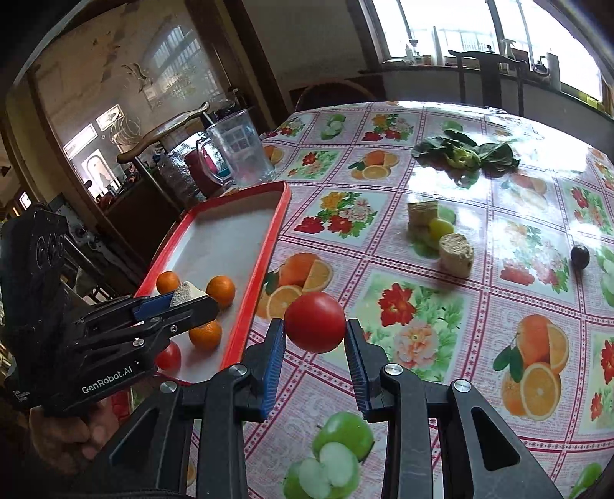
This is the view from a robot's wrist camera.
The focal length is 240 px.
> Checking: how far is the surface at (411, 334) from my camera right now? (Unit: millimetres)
171 millimetres
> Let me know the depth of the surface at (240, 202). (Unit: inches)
14.9 inches
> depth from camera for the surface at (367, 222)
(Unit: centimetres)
27.3 centimetres
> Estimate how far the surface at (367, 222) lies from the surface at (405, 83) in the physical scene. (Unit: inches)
58.8 inches
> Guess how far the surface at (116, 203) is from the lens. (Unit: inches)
34.2 inches
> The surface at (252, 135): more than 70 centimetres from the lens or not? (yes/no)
no
